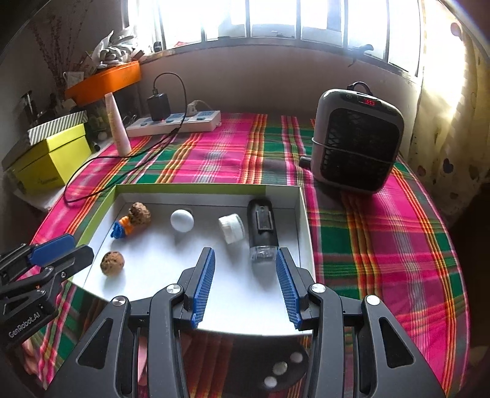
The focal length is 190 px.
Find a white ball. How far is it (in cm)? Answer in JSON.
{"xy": [181, 219], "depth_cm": 18.8}
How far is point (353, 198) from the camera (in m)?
0.228
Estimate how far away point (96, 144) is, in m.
0.413
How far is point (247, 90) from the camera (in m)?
0.475
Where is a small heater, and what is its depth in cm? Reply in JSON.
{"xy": [358, 134], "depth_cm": 17.8}
